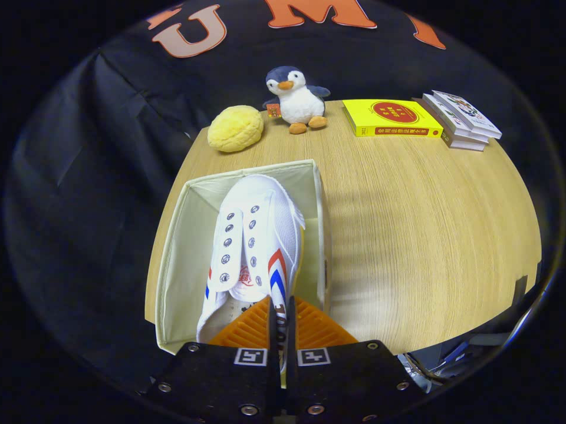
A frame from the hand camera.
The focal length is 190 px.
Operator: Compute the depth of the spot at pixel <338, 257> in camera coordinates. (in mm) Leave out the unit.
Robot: 309
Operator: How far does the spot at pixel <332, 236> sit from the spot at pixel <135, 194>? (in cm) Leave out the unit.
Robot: 85.8
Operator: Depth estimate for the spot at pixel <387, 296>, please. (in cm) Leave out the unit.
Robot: 25.0
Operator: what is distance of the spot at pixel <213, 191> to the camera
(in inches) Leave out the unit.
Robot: 10.5
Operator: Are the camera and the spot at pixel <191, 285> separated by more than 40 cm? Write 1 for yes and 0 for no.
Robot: 0
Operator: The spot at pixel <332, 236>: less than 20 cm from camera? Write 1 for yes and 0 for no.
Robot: 0
